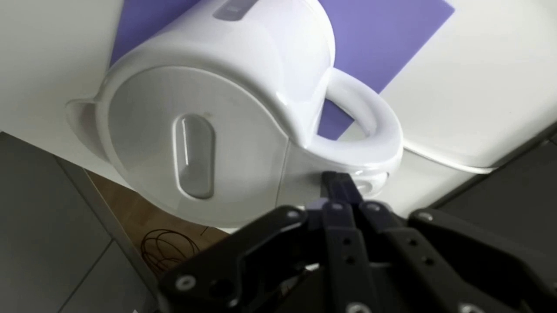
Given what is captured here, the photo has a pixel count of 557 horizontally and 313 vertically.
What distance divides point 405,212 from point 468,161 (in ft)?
0.33

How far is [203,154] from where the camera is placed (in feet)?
0.57

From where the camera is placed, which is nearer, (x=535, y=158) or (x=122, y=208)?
(x=535, y=158)

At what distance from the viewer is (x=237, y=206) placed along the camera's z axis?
0.19 m

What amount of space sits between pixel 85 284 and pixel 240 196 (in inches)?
66.49

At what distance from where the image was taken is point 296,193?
0.18 meters

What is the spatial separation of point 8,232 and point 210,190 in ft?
4.51

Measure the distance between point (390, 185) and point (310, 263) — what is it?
0.939ft

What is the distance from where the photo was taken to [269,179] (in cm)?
17.7

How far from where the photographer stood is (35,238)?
126.0 cm

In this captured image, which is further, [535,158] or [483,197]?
[483,197]

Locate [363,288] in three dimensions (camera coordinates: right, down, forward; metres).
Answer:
(0.020, 0.031, 0.076)

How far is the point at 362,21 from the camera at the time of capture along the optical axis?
28.3 cm

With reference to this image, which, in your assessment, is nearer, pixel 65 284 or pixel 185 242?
pixel 65 284

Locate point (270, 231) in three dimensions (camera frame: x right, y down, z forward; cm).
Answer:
(-0.3, 2.5, 10.8)

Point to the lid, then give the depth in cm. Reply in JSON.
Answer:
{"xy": [236, 131], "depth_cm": 15.9}

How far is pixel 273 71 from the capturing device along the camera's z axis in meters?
0.15

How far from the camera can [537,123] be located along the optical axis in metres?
0.31
